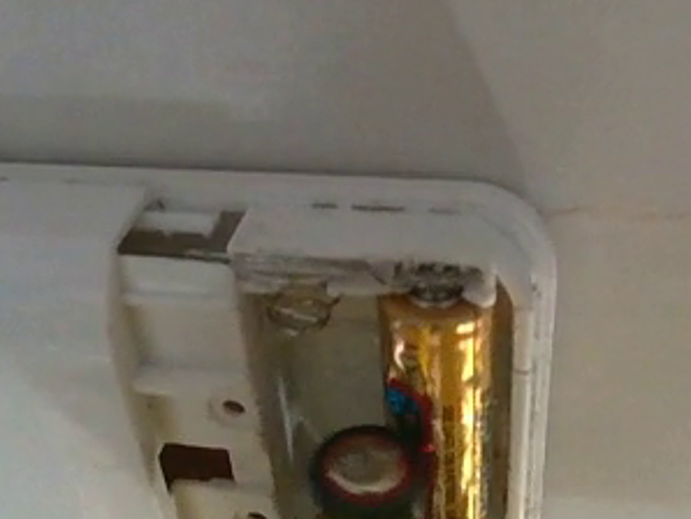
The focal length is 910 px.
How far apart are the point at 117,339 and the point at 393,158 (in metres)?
0.029

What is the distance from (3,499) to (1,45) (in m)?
0.045

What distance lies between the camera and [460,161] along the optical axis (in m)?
0.079

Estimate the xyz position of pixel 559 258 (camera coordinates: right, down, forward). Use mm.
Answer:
(20, 0, 83)

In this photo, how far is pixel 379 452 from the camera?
81mm

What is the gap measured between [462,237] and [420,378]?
0.041ft

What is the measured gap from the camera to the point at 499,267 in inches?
2.97

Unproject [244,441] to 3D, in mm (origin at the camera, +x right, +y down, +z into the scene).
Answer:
(-9, 17, 86)

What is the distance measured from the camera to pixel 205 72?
0.263 ft

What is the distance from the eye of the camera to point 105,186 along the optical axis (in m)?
0.085

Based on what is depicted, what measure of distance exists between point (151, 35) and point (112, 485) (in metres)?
0.043

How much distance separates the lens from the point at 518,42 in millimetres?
72

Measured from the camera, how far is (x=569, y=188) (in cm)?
7.9

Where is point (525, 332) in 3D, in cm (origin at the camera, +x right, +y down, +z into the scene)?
(1.6, 0.6, 7.8)

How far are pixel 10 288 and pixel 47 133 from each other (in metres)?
0.017

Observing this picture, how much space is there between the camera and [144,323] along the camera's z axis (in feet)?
0.260

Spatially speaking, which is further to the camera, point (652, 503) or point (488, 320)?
point (652, 503)

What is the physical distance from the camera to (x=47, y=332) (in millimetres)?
80
